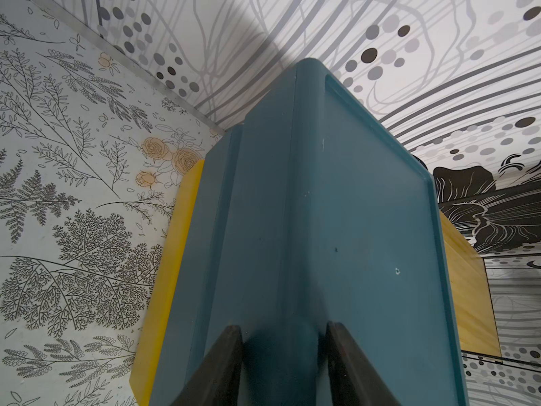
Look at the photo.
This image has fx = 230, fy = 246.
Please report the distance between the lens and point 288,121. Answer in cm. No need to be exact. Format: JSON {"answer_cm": 13}
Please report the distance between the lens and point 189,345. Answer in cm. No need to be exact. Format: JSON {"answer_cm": 13}
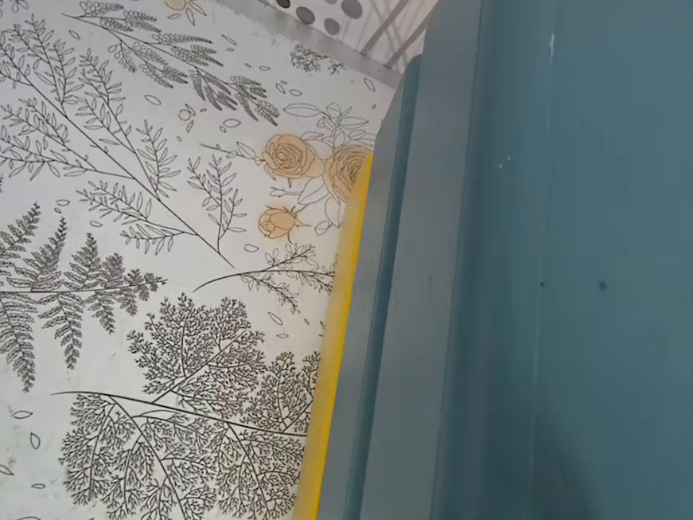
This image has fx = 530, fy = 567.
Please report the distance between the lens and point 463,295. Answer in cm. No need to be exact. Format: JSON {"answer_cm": 9}
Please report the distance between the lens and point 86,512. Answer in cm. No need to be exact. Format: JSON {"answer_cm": 27}
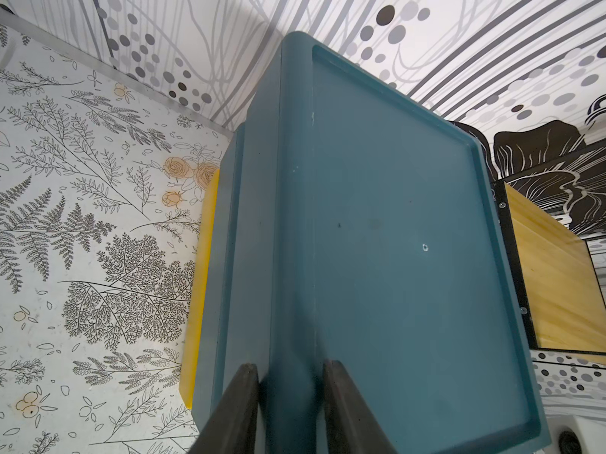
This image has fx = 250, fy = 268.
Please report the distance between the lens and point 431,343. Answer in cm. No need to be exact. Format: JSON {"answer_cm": 14}
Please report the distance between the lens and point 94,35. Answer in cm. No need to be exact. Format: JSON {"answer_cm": 27}
